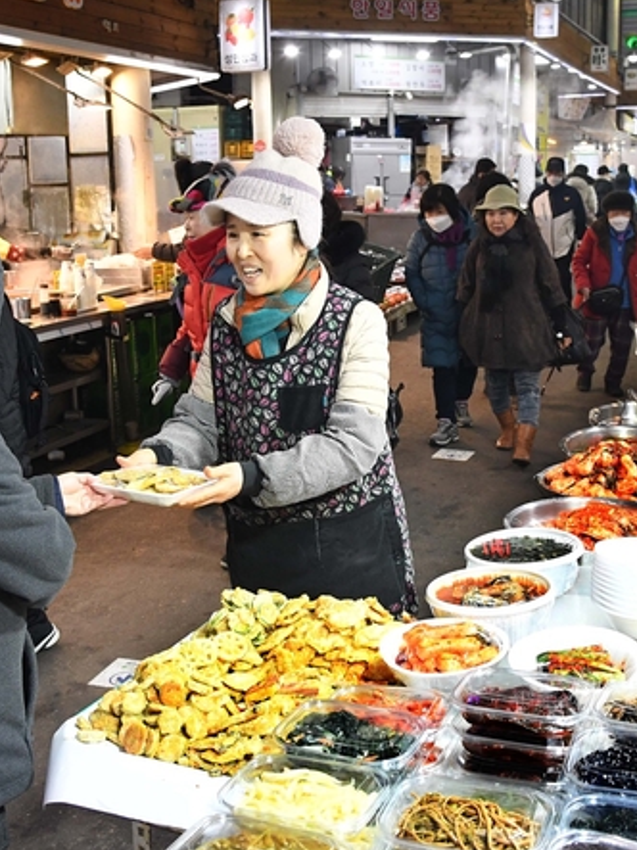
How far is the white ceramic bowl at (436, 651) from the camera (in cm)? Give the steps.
Endpoints: (378, 651), (507, 651)
True span ≈ 29.0 cm
Apparent span = 507 - 378 = 129 px
Focal length ≈ 1040 px
Distance from the camera = focal length × true span / apparent span = 1040 × 29.0 / 129 = 233.8 cm
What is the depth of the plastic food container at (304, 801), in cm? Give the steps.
Endpoints: (230, 778), (378, 811)
True span ≈ 27.6 cm
Apparent span = √((378 - 230)² + (811 - 778)²) = 152 px
Distance from the camera = focal length × true span / apparent span = 1040 × 27.6 / 152 = 188.8 cm
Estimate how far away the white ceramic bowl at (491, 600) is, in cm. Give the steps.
Endpoints: (432, 580), (550, 621)
True span ≈ 30.2 cm
Apparent span = √((550 - 432)² + (621 - 580)²) = 125 px
Distance from the camera = focal length × true span / apparent span = 1040 × 30.2 / 125 = 251.3 cm
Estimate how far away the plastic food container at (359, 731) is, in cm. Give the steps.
Endpoints: (281, 723), (420, 745)
True span ≈ 27.9 cm
Apparent span = √((420 - 281)² + (745 - 723)²) = 141 px
Distance from the camera = focal length × true span / apparent span = 1040 × 27.9 / 141 = 205.8 cm
